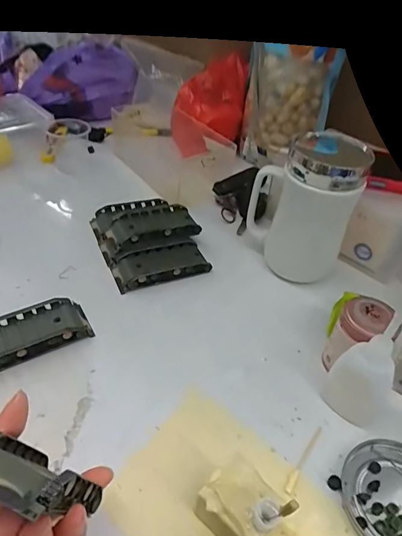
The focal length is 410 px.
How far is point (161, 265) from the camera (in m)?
0.419
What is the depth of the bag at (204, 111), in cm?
60.4
